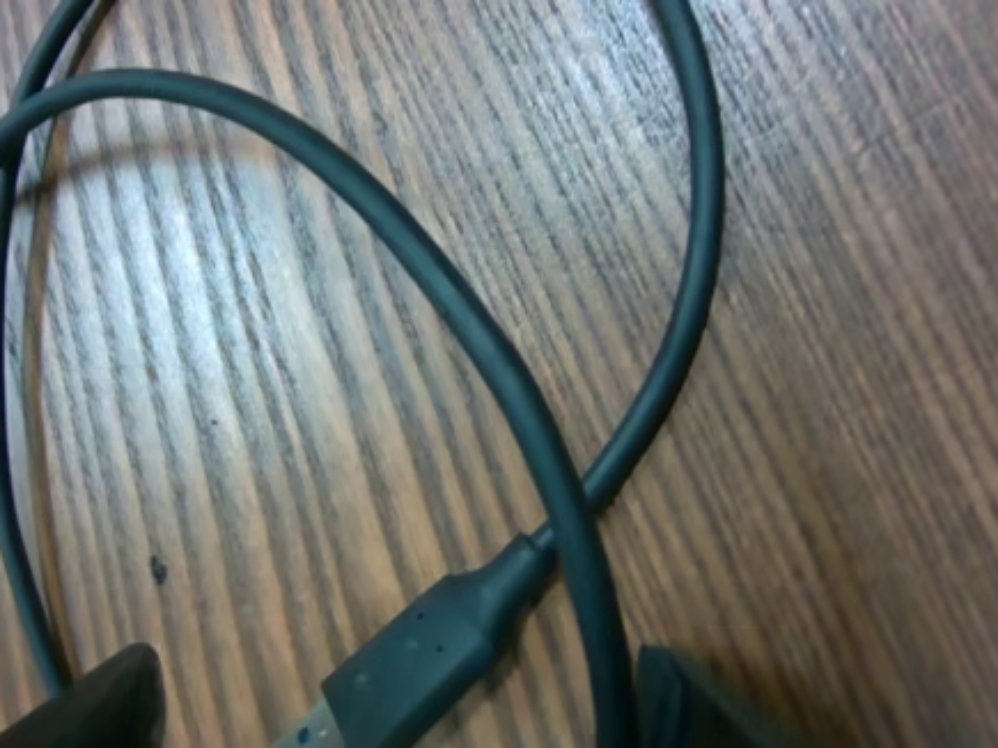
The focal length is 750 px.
The gap from the gripper tips to the dark USB plug located at (430, 655) is around 0.6 centimetres.
